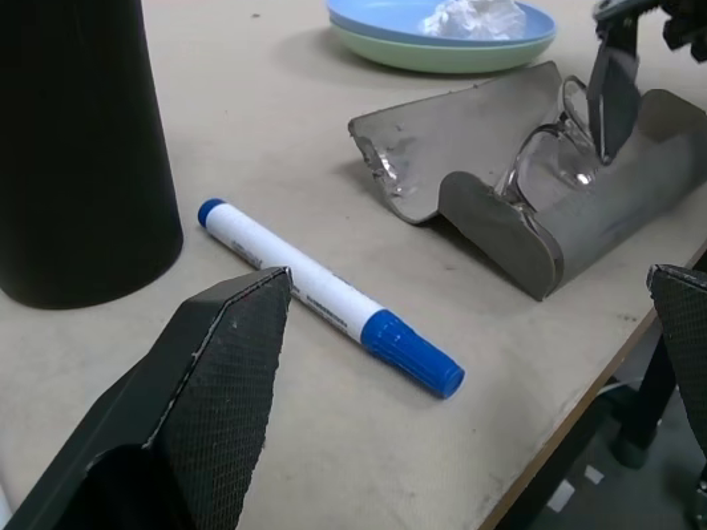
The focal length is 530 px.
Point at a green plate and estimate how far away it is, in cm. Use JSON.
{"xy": [429, 59], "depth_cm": 35.5}
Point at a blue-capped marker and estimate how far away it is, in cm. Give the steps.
Pixel: (359, 316)
Opposite edges: (318, 312), (341, 280)
Size in pixels = sqrt((341 - 318)^2 + (312 - 280)^2) = 39 px
True size: about 1.2 cm
Depth = focal length * true size / size in pixels = 530 * 1.2 / 39 = 16.3 cm
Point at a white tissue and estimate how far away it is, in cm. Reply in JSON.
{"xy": [485, 15], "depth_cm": 38.6}
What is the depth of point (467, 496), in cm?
12.1
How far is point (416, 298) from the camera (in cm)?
17.9
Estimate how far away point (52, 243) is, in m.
0.149
